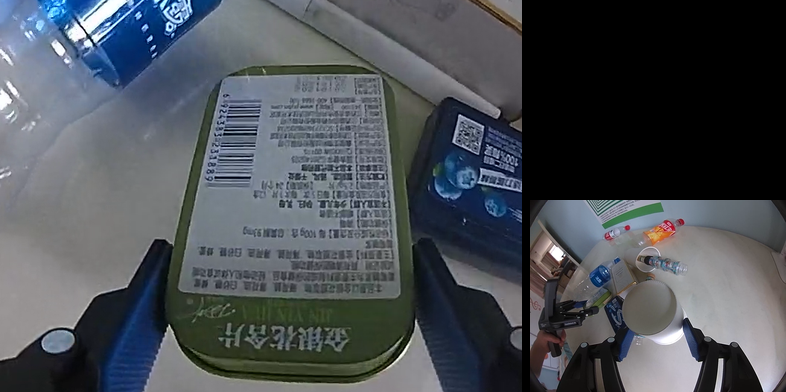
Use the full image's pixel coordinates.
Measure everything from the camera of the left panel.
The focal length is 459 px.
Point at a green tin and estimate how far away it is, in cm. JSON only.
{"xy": [292, 214], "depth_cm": 9.8}
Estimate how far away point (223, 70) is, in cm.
15.7
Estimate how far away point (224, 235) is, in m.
0.097
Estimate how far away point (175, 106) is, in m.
0.150
